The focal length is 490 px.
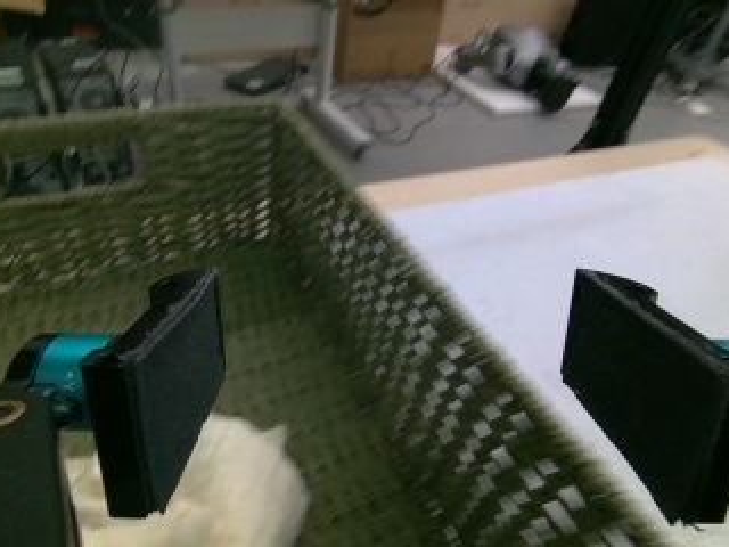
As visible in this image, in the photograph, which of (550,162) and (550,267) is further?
(550,162)

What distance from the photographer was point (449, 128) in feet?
7.00

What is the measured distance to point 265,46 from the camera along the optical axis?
179.1 centimetres

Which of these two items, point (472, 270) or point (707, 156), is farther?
point (707, 156)

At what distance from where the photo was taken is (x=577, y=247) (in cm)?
45.2

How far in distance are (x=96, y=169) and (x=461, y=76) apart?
1840 mm

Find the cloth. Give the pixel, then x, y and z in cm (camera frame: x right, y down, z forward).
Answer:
[228,488], at (-6.5, 10.2, 23.2)

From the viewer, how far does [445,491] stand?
22.7 cm

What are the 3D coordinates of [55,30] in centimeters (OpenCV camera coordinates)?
(-132.5, -104.2, 204.3)

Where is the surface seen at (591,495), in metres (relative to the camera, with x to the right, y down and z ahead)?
(0.069, 0.067, 0.152)

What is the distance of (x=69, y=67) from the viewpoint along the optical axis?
1.34 metres

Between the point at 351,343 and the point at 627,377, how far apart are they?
20.8 cm

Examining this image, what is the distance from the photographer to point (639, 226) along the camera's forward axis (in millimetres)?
493

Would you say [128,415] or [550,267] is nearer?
[128,415]

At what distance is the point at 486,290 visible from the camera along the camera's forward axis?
0.39 meters

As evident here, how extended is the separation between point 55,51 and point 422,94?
1.54 meters

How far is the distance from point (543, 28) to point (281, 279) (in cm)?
322.4

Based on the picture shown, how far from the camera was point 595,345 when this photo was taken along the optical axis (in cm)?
9.5
